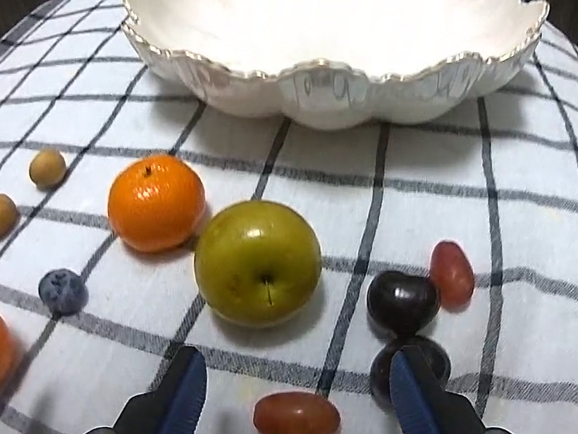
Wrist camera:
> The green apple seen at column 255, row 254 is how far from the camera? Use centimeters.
roughly 14.7 cm
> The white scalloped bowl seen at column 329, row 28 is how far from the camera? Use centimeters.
roughly 32.2 cm
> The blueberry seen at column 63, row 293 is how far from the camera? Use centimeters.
roughly 17.1 cm
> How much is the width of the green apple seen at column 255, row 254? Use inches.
roughly 1.8 in
